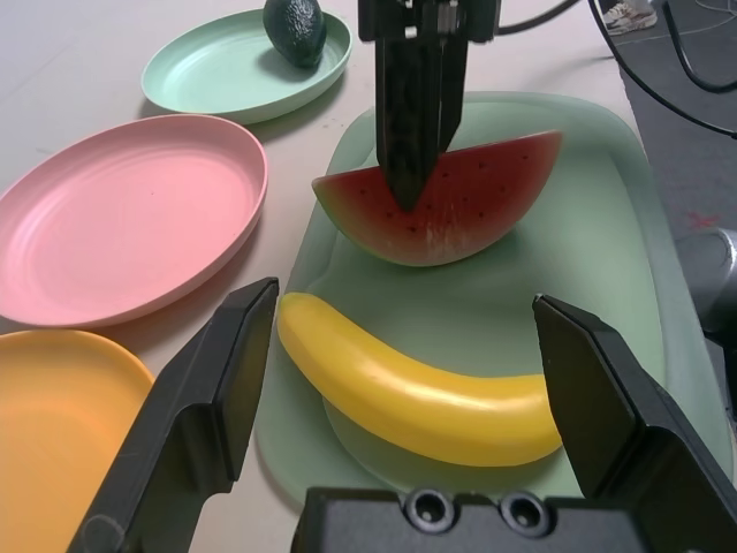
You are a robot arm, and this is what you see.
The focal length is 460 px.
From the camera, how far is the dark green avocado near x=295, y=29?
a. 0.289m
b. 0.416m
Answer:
b.
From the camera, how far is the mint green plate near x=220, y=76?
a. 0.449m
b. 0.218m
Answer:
a.
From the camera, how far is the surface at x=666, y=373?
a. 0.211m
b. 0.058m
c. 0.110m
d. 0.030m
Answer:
a.
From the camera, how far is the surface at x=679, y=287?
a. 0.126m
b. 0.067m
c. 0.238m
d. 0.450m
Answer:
c.
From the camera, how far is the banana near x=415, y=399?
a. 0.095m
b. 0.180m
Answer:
b.
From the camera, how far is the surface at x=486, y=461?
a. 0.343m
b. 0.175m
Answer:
b.
